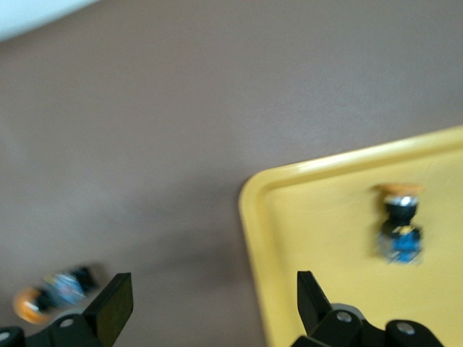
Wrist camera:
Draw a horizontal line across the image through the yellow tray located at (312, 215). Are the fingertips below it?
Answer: Yes.
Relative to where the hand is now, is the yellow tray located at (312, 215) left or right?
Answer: Right.
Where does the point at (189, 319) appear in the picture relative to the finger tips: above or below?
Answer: Below.
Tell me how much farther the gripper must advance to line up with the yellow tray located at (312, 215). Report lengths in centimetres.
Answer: 14.7 cm.
